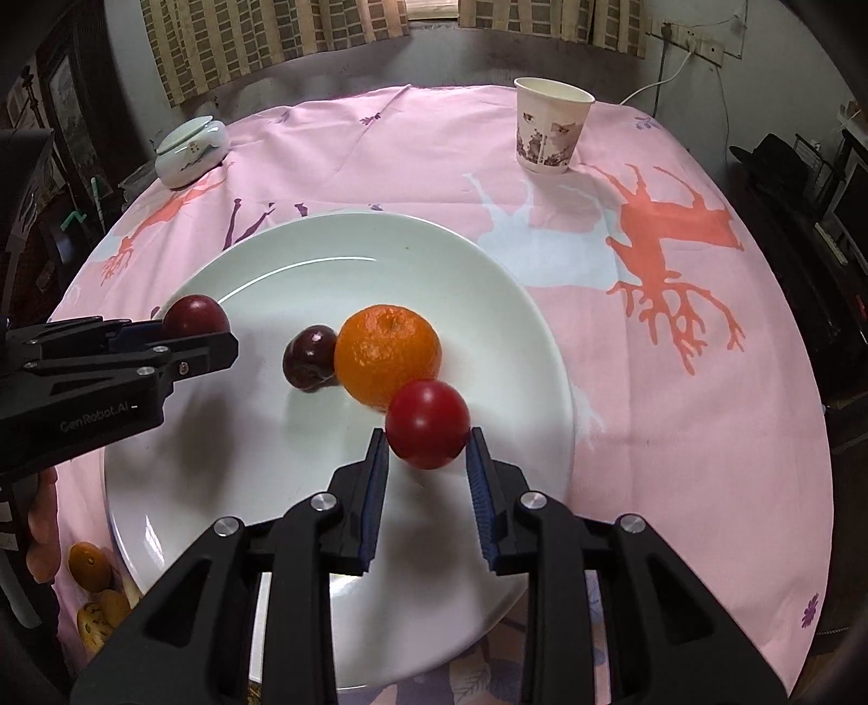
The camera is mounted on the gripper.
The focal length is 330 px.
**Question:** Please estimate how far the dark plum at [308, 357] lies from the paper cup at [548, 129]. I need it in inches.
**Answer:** 10.2 in.

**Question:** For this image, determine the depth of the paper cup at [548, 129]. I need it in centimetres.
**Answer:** 22.2 cm.

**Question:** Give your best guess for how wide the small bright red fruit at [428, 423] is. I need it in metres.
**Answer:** 0.029 m.

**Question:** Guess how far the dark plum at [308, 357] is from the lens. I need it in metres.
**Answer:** 0.148 m.

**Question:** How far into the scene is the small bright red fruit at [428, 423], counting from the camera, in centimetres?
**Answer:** 10.7 cm.

